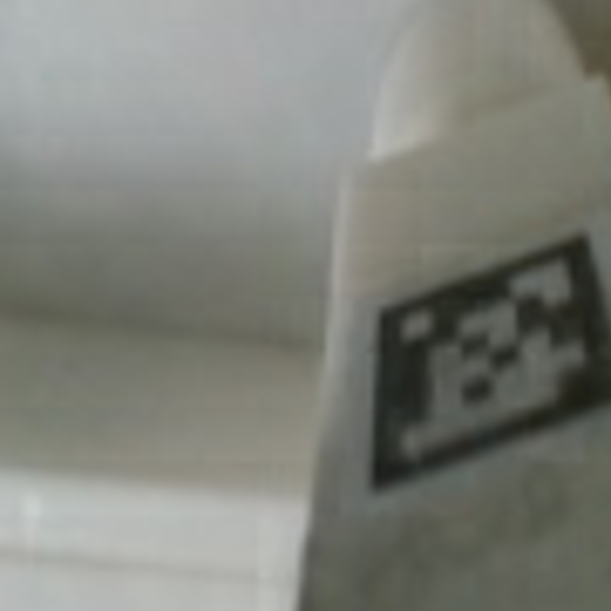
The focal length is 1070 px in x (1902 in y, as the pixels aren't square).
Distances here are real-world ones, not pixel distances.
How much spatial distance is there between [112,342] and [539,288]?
0.09 meters

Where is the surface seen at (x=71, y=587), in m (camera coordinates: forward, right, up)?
(0.147, -0.029, -0.020)

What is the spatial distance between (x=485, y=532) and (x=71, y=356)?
0.10 m

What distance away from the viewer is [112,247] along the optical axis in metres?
0.16

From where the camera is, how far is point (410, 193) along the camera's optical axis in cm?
11.0

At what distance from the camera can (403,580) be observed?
70 millimetres

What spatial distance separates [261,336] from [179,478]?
0.077 feet

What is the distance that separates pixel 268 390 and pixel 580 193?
6.6 cm

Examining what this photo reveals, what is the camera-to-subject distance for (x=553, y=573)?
6.5cm

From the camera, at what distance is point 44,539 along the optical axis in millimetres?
146

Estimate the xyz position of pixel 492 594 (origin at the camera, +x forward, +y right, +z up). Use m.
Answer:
(0.066, 0.011, -0.010)

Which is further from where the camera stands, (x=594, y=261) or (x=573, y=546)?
(x=594, y=261)

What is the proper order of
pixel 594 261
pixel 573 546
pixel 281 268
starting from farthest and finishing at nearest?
pixel 281 268 → pixel 594 261 → pixel 573 546

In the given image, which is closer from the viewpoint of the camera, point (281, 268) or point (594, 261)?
point (594, 261)

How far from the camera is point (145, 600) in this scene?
0.15m

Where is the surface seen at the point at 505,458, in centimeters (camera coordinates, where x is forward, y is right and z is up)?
(7.8, 1.5, -0.6)

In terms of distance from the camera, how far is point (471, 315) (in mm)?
93

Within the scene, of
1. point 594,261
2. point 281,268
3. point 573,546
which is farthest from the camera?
point 281,268

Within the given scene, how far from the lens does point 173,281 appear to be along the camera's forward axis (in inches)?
6.44

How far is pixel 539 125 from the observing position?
0.368ft

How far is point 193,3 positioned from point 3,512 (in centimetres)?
4.5
